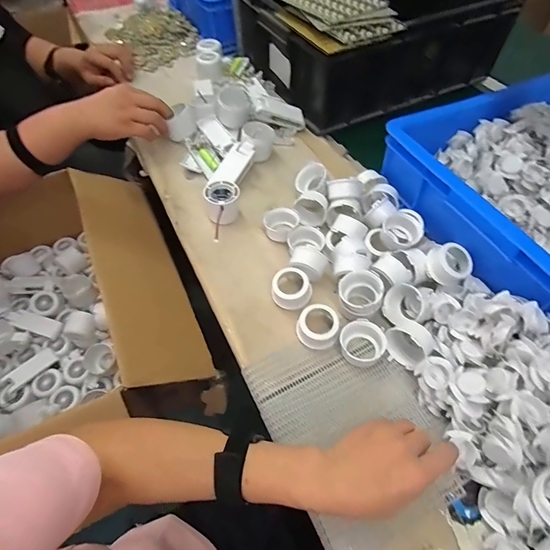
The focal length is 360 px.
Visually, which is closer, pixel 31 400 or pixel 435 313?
pixel 435 313

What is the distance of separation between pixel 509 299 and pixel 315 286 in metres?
0.23

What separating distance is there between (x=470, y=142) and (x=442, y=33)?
0.844 ft

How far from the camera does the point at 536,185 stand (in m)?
0.52

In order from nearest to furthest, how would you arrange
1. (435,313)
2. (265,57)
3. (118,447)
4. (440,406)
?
1. (118,447)
2. (440,406)
3. (435,313)
4. (265,57)

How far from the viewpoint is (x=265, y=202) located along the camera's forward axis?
2.005ft

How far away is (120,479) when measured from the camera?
0.984ft

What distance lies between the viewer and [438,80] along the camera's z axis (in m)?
0.77

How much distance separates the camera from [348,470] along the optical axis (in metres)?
0.30

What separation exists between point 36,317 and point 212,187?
0.50m

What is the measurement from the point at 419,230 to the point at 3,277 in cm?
87.3

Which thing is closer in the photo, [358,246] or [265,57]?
[358,246]

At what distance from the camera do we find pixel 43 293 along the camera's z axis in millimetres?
786

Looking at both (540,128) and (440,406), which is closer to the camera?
(440,406)

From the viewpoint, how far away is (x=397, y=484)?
297mm

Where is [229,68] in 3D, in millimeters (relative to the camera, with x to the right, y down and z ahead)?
(-101, -459, 809)

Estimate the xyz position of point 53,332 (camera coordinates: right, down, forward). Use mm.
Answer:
(-466, 120, 766)

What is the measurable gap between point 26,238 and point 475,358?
1000 mm

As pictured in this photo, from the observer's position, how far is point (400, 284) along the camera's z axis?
0.47m

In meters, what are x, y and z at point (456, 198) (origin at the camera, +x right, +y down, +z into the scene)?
(0.228, -0.097, 0.458)

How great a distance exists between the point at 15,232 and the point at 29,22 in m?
0.78

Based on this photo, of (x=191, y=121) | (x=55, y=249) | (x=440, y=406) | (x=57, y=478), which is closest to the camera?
(x=57, y=478)

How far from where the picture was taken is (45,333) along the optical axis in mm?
760
